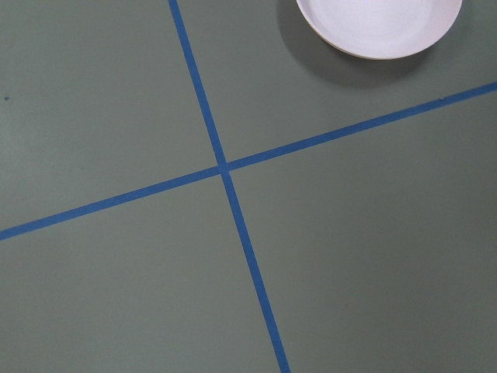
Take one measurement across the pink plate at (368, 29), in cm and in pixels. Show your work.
True size ≈ 15.2 cm
Edges: (314, 29), (448, 29)
Size in pixels = 448 - 314 = 134 px
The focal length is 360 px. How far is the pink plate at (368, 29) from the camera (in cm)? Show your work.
Depth = focal length · true size / size in pixels = 360 · 15.2 / 134 = 40.8 cm
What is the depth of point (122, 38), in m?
0.43
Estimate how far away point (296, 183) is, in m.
0.41
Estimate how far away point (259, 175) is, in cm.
41.2
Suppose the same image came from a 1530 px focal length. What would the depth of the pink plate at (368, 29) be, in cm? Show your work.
Depth = focal length · true size / size in pixels = 1530 · 15.2 / 134 = 173.6 cm
